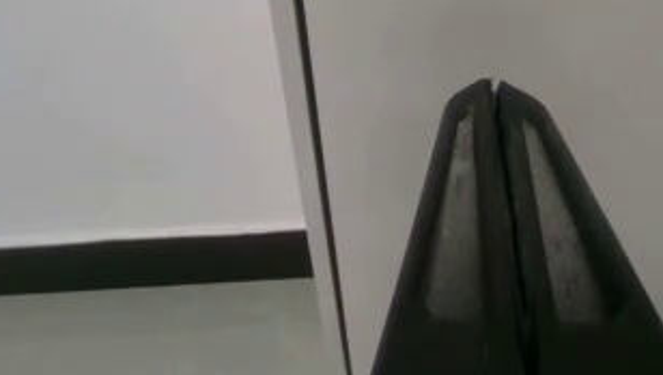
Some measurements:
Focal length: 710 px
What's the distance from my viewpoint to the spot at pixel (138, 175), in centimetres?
73.0 centimetres.

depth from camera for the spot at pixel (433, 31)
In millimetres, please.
Estimated at 274 millimetres.

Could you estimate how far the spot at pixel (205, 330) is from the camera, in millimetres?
Roughly 783 millimetres from the viewpoint.

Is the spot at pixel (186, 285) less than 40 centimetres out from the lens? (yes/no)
no

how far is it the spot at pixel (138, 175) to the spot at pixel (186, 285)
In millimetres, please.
Close to 155 millimetres.

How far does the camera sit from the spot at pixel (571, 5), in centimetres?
I'd say 26.7 centimetres.

